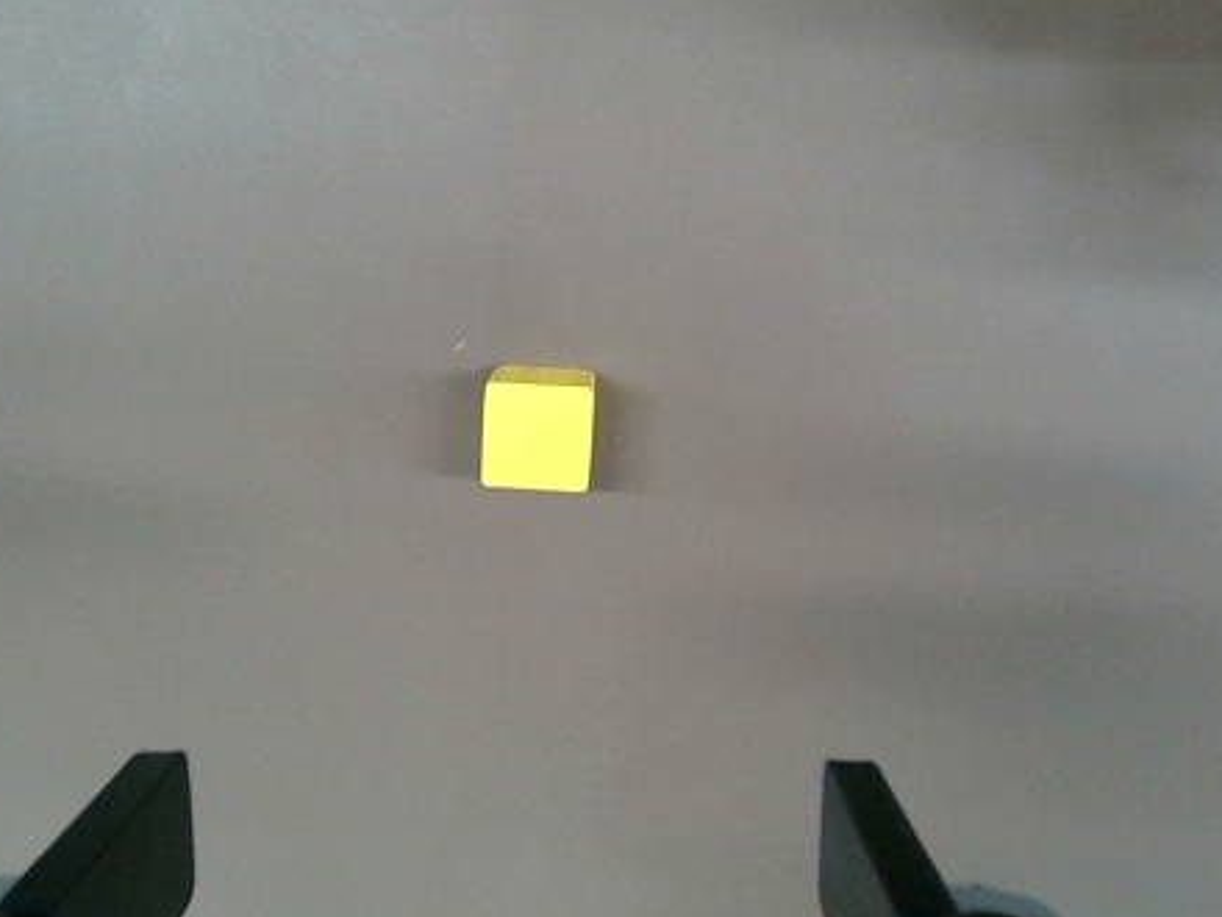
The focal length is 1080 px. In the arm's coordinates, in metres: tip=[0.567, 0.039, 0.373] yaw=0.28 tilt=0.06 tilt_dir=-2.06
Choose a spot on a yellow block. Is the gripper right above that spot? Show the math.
Yellow block: pixel (534, 407)
Going straight down, the gripper lands at: (587, 413)
Offset right in the image ~ -0.024 m
Offset up in the image ~ 0.004 m
Image right, in the arm's axes = (cos(yaw), sin(yaw)) = (cos(0.28), sin(0.28)) = (0.961, 0.276)
Image up, in the arm's axes = (-sin(yaw), cos(yaw)) = (-0.276, 0.961)
Move = offset right * image right + offset up * image up = -0.024 * (0.961, 0.276) + 0.004 * (-0.276, 0.961) = (-0.024, -0.003) m
New position = tip + move = (0.567, 0.039) + (-0.024, -0.003) = (0.543, 0.036) m
Length of the move = sqrt((-0.024)**2 + (-0.003)**2) = 0.024 m
Lined up (within 0.02 m)? 0.024 >= 0.02, so no
